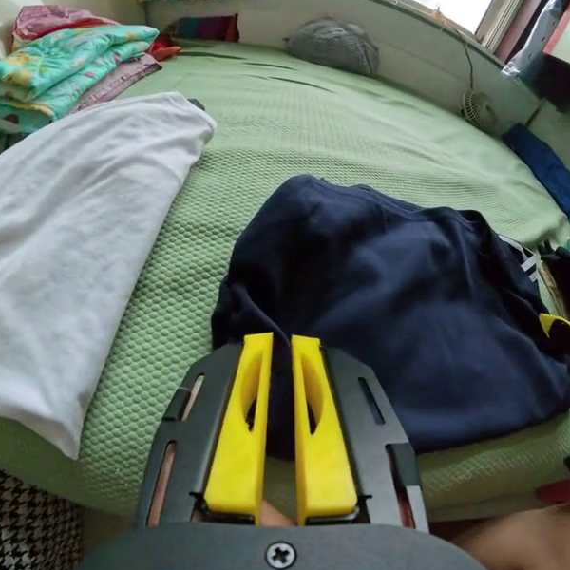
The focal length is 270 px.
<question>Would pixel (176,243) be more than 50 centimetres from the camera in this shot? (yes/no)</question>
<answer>No</answer>
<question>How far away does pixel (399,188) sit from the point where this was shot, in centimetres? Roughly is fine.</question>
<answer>Around 41 centimetres</answer>
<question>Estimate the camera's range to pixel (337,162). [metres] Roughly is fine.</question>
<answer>Around 0.39 metres</answer>
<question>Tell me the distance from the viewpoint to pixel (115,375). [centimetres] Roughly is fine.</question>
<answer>Around 18 centimetres</answer>
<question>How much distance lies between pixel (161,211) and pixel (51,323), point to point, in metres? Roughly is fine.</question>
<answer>Around 0.14 metres</answer>
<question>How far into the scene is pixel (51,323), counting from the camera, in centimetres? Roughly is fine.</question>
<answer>Around 17 centimetres</answer>
